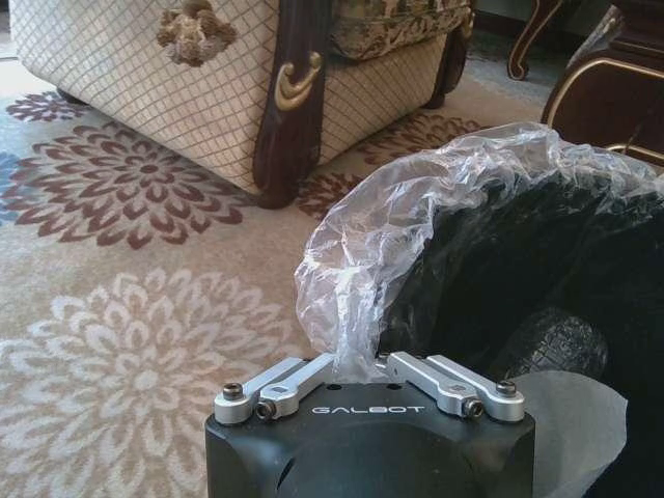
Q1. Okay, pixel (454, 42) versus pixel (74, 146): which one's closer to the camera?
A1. pixel (74, 146)

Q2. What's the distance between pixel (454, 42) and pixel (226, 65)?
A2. 846 millimetres

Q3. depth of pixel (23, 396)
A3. 541 millimetres

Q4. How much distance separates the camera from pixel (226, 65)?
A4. 730 millimetres

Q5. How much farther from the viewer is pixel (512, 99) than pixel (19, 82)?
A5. 382 millimetres

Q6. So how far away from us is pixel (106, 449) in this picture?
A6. 506 millimetres

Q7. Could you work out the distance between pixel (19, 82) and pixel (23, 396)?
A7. 1154 millimetres

